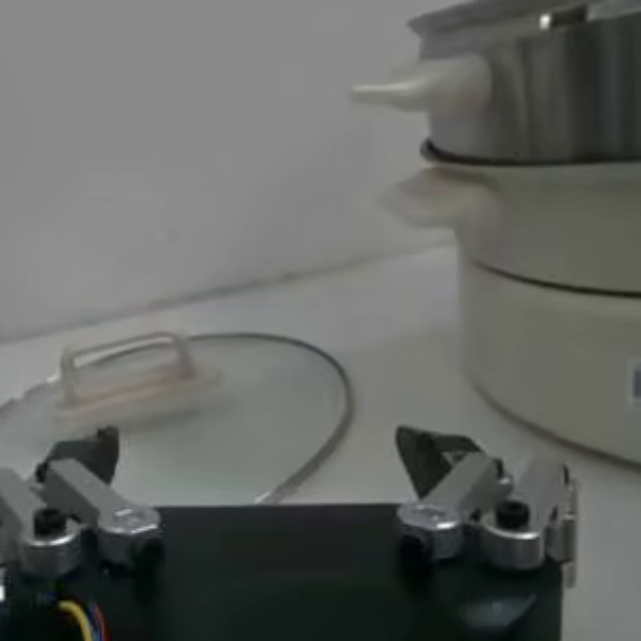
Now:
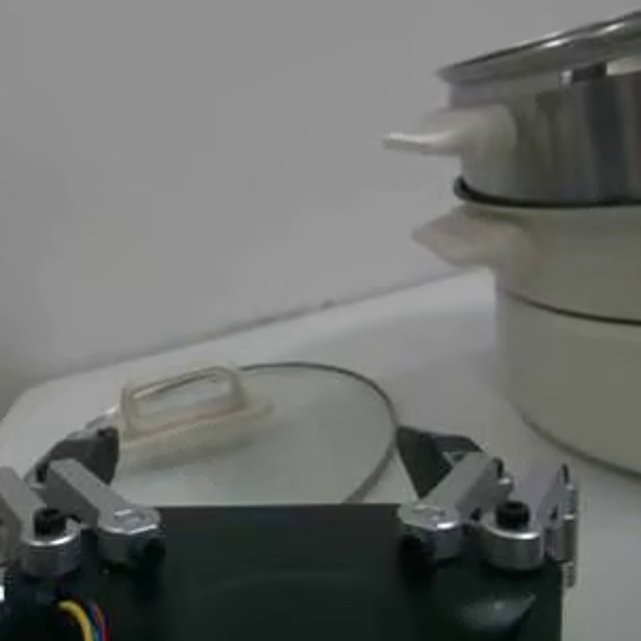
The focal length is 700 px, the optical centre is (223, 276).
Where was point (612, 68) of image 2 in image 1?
[594, 12]
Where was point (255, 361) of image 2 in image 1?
[205, 331]
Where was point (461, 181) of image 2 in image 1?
[429, 142]
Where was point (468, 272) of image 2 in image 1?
[435, 245]
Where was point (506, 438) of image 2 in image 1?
[463, 414]
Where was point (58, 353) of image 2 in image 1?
[1, 319]
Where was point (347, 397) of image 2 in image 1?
[300, 370]
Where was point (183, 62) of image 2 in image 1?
[141, 14]
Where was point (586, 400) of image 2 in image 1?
[550, 375]
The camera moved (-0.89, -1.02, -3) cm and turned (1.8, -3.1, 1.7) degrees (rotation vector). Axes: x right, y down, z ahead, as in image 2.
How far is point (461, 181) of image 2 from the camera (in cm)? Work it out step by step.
Same point in image 1: (429, 142)
Lens distortion: small
Corrected for the turn = (429, 142) rotated by (-1.8, 3.1, -1.7) degrees = (466, 156)
Parallax in y = 156 - 181 = -25 px
Pixels from centre = 156 - 276 = -120 px
Depth = (focal length * move down - pixels from centre * move ahead) / parallax = (700 * (-1.02) - (-120) * (-3)) / (-25) = (-714 - 360) / (-25) = -1074 / (-25) = 43.0 cm
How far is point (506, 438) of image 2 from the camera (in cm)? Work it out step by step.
Same point in image 1: (463, 414)
Lens distortion: small
Corrected for the turn = (463, 414) rotated by (-1.8, 3.1, -1.7) degrees = (512, 432)
Parallax in x = 512 - 506 = 6 px, too small to triangulate
Depth by eye ~ 42.3 cm
